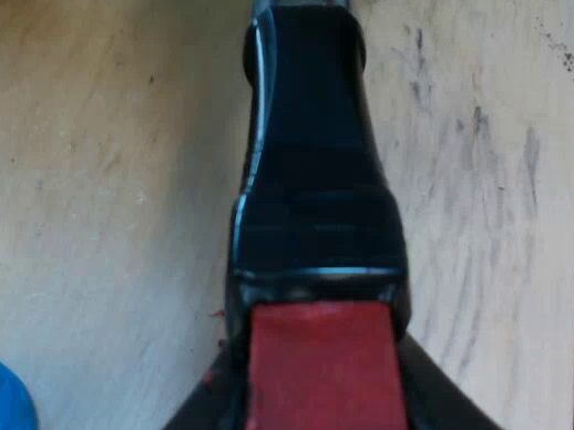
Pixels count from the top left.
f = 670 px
Need depth of the light wooden table at (94, 178) from the camera. Tell me briefly.

In this image, the depth of the light wooden table at (94, 178) is roughly 25.1 centimetres.

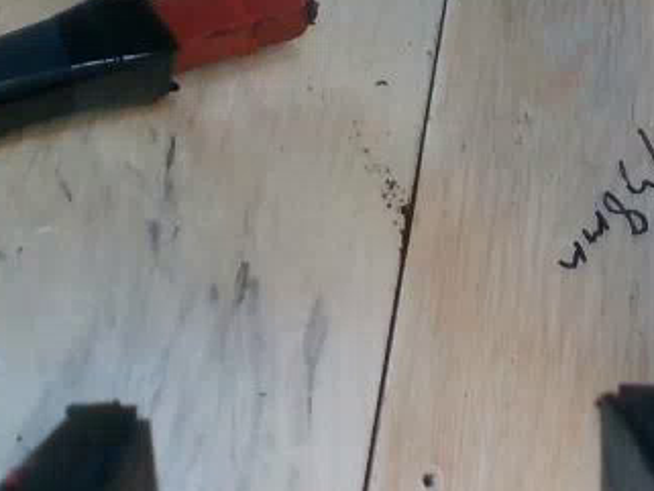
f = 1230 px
Need depth of the wooden table at (597, 64) from the camera. Tell me briefly.

In this image, the depth of the wooden table at (597, 64) is roughly 41.8 centimetres.

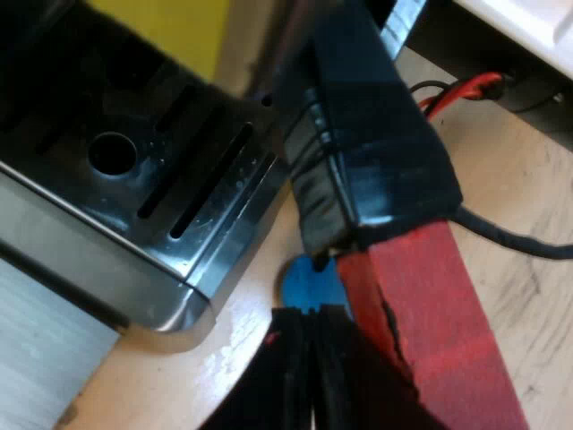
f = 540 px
Need depth of pixel (383, 384) from the camera. Tell me briefly.

In this image, the depth of pixel (383, 384) is roughly 8.4 centimetres.

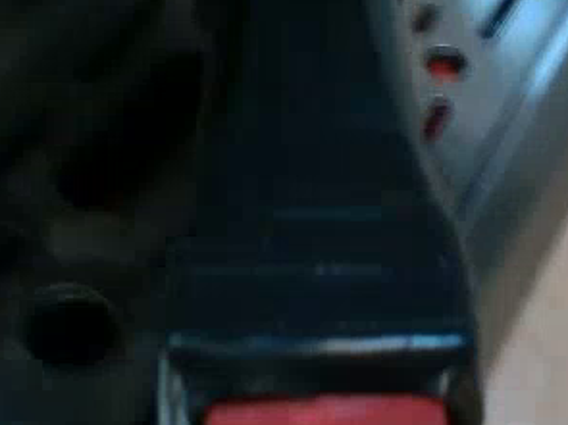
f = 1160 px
Need depth of pixel (341, 260) from the camera. Tell me briefly.

In this image, the depth of pixel (341, 260) is roughly 9.8 centimetres.

